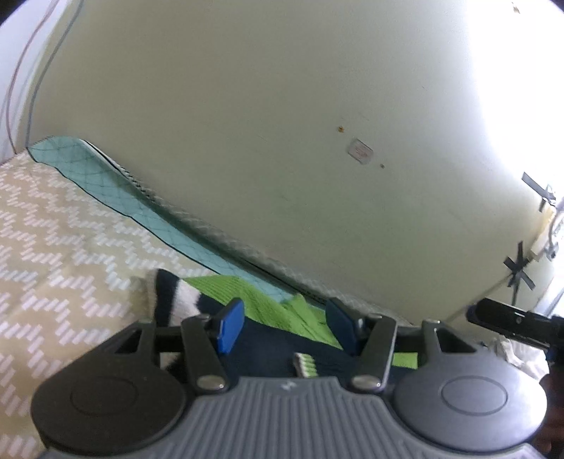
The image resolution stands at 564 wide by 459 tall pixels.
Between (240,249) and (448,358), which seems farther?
(240,249)

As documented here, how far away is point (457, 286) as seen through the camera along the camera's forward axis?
429 millimetres

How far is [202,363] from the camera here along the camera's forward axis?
0.066 m

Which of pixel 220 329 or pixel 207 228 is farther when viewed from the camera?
pixel 207 228

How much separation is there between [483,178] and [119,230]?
52.6cm

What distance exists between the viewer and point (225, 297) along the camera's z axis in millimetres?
240

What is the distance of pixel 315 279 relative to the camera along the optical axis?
0.393 m

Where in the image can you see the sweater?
(261, 339)

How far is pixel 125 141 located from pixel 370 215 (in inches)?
14.46

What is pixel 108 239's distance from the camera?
8.22 inches

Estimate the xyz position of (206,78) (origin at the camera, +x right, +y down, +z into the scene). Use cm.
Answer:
(-10.7, -20.7, 28.3)

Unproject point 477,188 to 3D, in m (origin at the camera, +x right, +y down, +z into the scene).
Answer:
(0.320, -0.087, 0.359)

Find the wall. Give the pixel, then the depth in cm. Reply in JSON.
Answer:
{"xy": [282, 124], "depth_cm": 31.5}

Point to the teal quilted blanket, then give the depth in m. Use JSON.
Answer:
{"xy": [166, 226], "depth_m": 0.293}

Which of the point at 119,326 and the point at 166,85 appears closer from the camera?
the point at 119,326

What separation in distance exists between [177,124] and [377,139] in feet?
0.878

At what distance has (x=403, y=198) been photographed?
1.187ft

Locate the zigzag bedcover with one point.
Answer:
(60,247)

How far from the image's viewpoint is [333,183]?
1.143ft

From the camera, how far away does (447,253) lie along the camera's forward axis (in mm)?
401

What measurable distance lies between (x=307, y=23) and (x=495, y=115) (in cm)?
33.4
